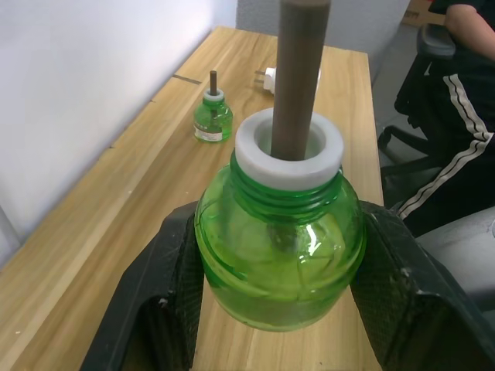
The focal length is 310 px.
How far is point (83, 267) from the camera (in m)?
0.212
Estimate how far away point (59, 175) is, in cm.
27.5
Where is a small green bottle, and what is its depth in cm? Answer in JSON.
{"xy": [279, 226], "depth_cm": 6.6}
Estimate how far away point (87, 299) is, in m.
0.197
